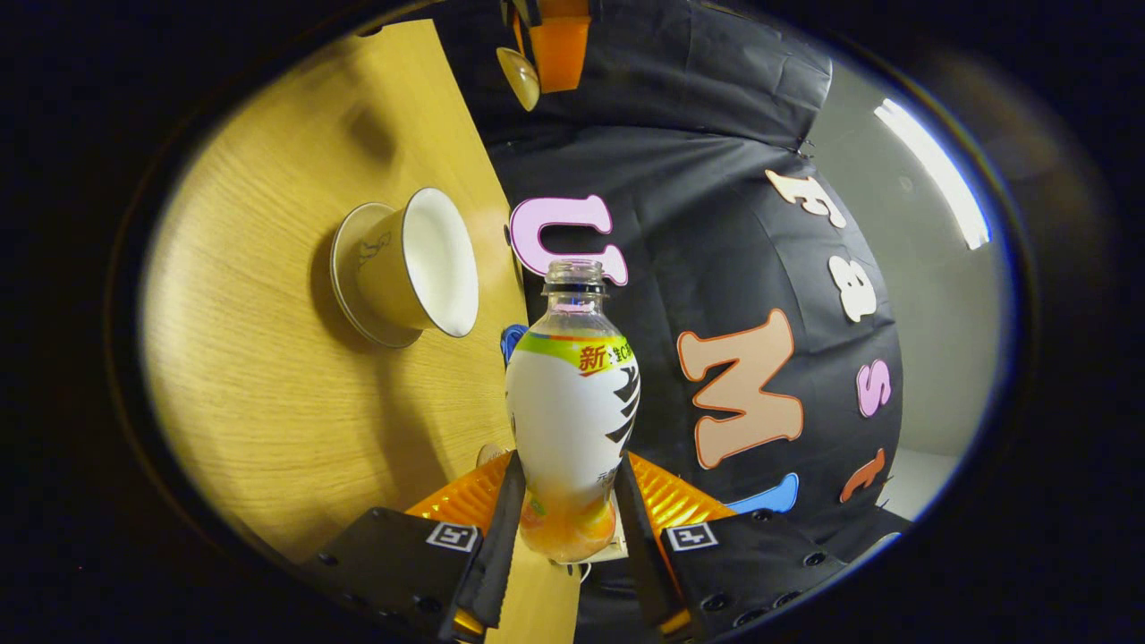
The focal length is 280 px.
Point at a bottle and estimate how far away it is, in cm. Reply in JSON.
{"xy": [574, 372], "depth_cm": 11.1}
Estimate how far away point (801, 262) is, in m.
0.675
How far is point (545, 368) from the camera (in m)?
0.112
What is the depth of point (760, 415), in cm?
58.8
